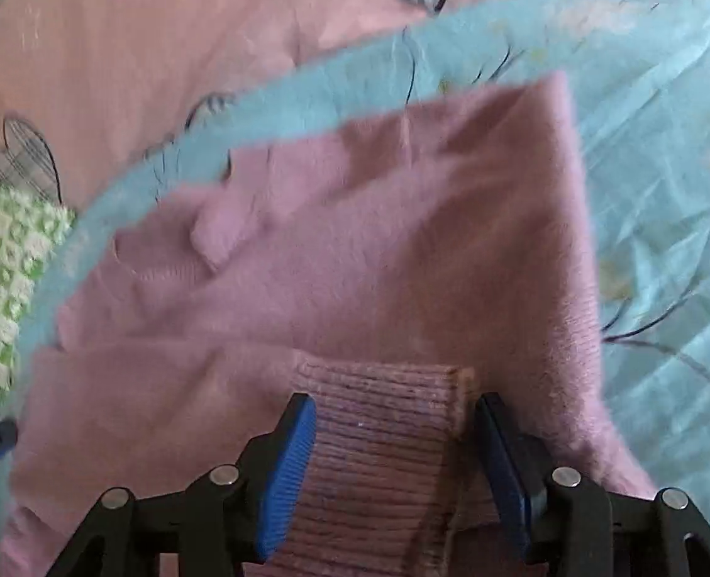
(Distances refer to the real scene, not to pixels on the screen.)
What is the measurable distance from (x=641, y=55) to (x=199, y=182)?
346mm

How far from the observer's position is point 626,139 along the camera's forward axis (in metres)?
0.146

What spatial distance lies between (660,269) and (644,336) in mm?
31

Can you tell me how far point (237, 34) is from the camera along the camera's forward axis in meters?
0.317

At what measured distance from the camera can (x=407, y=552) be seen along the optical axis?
8.5 cm

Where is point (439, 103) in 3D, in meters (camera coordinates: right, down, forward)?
(0.042, -0.098, 0.184)

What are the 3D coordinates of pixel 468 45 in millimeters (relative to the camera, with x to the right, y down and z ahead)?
(77, -179, 235)

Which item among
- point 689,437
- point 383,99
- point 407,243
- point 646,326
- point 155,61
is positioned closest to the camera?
point 689,437

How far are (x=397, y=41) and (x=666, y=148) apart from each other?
0.231m

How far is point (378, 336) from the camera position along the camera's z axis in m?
0.138

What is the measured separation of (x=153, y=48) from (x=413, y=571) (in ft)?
1.534

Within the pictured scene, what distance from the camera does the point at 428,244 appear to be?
5.80 inches

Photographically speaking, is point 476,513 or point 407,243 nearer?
point 476,513

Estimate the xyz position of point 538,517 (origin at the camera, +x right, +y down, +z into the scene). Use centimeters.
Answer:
(3.4, 4.3, 5.8)

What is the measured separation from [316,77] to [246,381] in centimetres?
27.6

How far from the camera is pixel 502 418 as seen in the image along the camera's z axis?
0.281 feet

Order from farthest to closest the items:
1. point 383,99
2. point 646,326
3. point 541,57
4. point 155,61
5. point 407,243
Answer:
point 155,61, point 383,99, point 541,57, point 407,243, point 646,326

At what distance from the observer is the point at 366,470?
0.104 m

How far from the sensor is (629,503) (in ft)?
0.183

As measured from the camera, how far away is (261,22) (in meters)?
0.309

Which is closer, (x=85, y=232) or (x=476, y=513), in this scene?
(x=476, y=513)

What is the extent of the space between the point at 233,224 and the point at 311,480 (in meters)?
0.148
